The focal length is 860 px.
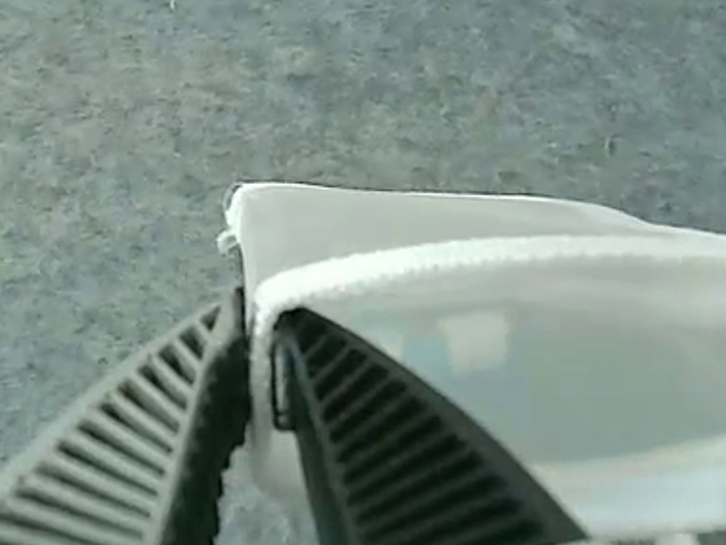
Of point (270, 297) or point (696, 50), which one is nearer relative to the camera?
point (270, 297)

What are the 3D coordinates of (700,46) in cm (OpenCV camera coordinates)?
(15.3, -10.3, 39.1)

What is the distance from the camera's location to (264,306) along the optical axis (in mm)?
136

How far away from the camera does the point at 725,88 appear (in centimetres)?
38.4

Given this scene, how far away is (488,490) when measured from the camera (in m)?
0.094

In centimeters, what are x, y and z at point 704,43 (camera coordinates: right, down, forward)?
(15.6, -10.5, 39.3)

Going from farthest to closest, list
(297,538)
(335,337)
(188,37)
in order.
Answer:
(188,37)
(297,538)
(335,337)

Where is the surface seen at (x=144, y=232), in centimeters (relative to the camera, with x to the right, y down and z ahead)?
(-8.1, -1.5, 31.8)

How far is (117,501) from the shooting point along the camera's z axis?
0.094 m

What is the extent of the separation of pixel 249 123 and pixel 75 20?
8.8 cm

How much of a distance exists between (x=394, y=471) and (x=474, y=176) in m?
0.257

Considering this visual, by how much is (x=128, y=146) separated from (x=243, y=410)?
0.738 ft

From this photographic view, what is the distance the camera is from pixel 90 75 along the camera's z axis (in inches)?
13.45

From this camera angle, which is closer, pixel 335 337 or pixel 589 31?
pixel 335 337

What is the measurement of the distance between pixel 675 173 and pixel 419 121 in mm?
110

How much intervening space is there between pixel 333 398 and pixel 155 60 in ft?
0.886

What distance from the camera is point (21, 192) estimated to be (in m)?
0.320

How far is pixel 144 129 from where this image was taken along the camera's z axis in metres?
0.335

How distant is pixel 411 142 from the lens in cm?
34.6

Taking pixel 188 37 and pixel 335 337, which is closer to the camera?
pixel 335 337

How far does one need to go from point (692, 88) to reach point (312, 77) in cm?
16.9

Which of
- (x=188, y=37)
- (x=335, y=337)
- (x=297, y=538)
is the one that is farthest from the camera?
(x=188, y=37)

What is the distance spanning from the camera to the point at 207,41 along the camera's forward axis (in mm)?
353
